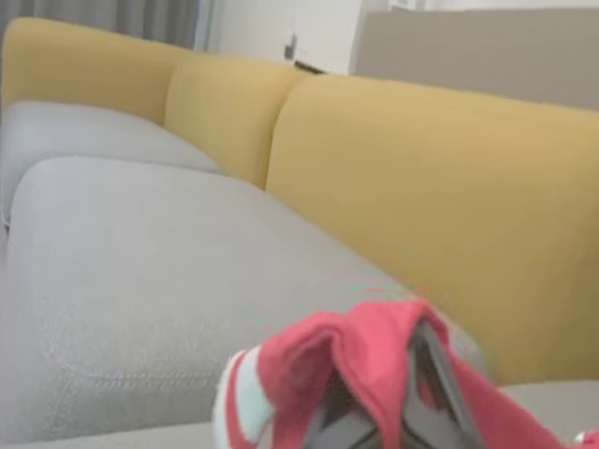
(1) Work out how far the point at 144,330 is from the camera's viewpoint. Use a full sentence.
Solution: In this image, the depth of the point at 144,330 is roughly 63.3 cm.
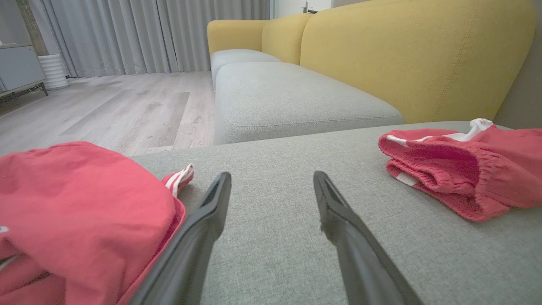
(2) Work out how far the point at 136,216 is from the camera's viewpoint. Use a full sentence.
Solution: In this image, the depth of the point at 136,216 is roughly 13.7 cm.
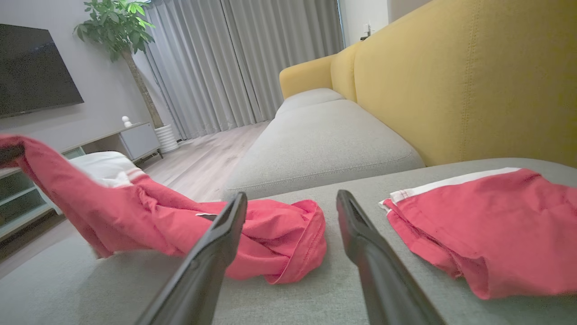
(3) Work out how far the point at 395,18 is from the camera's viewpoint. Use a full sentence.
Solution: In this image, the depth of the point at 395,18 is roughly 138.3 cm.
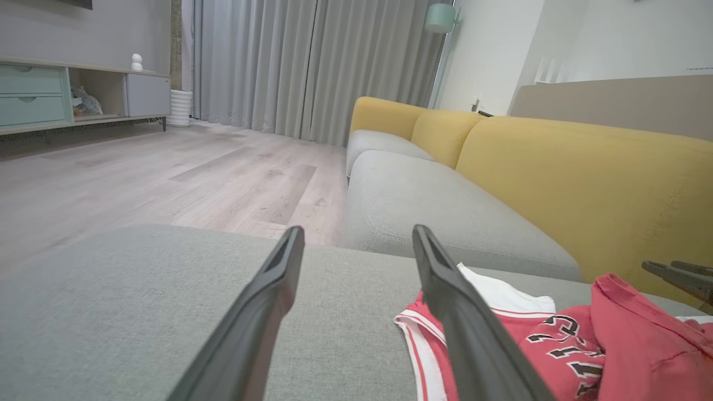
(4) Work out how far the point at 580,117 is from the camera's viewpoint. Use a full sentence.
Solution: In this image, the depth of the point at 580,117 is roughly 118.2 cm.
